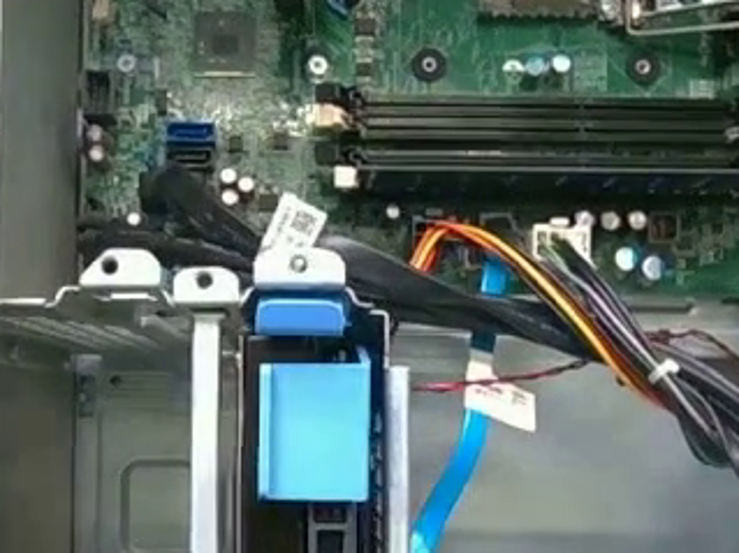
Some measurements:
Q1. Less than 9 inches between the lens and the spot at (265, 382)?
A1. Yes

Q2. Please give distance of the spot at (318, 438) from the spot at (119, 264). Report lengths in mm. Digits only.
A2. 50

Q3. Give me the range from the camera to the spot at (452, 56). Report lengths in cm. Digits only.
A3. 33.3

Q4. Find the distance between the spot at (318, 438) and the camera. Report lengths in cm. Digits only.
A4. 17.2

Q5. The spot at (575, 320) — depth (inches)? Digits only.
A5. 10.5

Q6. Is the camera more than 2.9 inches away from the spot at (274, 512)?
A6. Yes

